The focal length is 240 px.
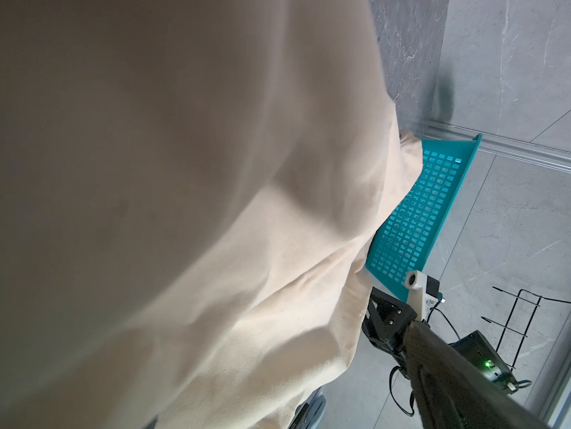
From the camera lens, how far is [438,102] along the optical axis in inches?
22.30

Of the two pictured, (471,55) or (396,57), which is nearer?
(396,57)

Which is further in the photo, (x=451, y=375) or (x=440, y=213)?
(x=440, y=213)

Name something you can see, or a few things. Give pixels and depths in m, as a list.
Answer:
- teal perforated basket [426, 208]: 0.446 m

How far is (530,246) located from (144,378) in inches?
32.86

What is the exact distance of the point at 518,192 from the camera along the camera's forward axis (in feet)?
1.99

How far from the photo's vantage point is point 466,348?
14.36 inches

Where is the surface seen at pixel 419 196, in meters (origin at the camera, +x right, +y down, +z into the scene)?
(0.259, -0.033, 0.455)

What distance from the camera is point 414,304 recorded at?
0.41m

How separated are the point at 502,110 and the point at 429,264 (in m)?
0.40

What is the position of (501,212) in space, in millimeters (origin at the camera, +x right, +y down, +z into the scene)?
(571, -5, 622)

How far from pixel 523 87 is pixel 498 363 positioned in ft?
1.43

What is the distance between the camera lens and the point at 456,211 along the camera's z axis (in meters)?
0.67

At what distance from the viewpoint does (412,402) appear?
60.3 cm

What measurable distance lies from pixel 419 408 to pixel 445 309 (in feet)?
2.40

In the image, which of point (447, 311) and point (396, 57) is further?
point (447, 311)

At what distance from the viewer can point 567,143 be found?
515 mm

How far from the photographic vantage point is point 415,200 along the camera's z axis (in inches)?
18.03
